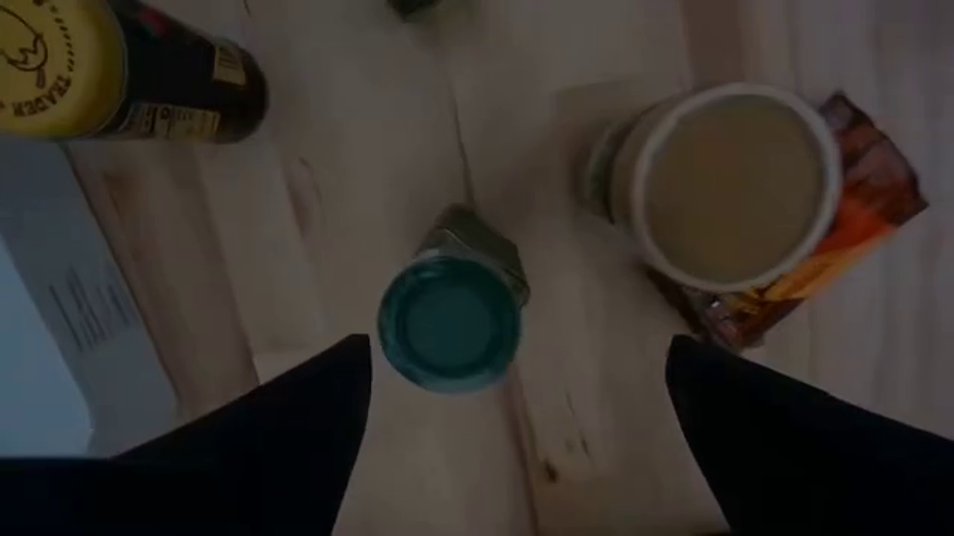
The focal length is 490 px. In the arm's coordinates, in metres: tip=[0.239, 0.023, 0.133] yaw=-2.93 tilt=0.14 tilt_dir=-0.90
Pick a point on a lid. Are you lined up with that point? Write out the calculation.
Lid: pixel (449, 314)
Spot straight below the gripper: (519, 242)
Gap right in the image ≈ -0.016 m
Gap up in the image ≈ 0.011 m, ignoring height (the point only appears below the landing spot because of the viewpoint)
Image right, in the arm's axes = (cos(yaw), sin(yaw)) = (cos(-2.93), sin(-2.93)) = (-0.978, -0.210)
Image up, in the arm's axes = (-sin(yaw), cos(yaw)) = (0.210, -0.978)
Move = gap right × image right + gap up × image up = -0.016 × (-0.978, -0.210) + 0.011 × (0.210, -0.978) = (0.018, -0.007) m
New position = tip + move = (0.239, 0.023) + (0.018, -0.007) = (0.257, 0.016) m
Length of the move = √(0.018² + (-0.007)²) = 0.019 m
Lined up (within 0.02 m)? 0.019 < 0.02, so yes
